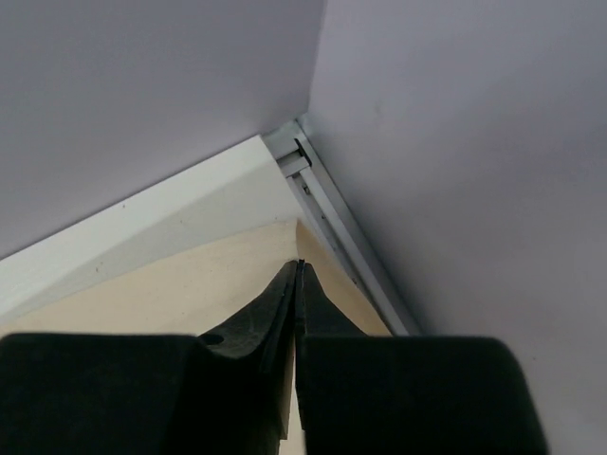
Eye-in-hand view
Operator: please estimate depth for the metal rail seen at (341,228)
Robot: Depth: 30.7 centimeters.
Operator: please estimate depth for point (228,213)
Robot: Depth: 28.9 centimeters.
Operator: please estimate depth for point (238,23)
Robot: Depth: 17.8 centimeters.
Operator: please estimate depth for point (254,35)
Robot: Depth: 19.2 centimeters.
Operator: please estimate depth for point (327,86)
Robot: Depth: 24.1 centimeters.
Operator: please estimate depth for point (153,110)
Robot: Depth: 20.5 centimeters.
